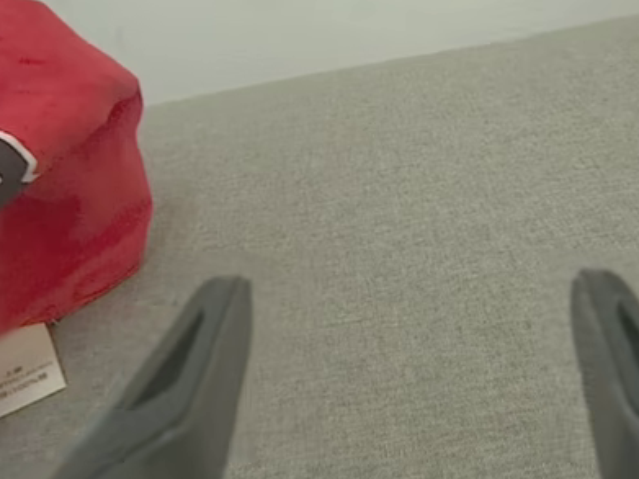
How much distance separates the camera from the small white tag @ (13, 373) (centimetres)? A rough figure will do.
28 cm.
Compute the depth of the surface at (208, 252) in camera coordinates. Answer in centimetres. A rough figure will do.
31 cm.
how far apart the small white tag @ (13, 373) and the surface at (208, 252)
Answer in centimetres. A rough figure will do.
8 cm.
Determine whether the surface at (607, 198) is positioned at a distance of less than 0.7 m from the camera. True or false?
True.
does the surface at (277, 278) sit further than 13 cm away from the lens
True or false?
True.
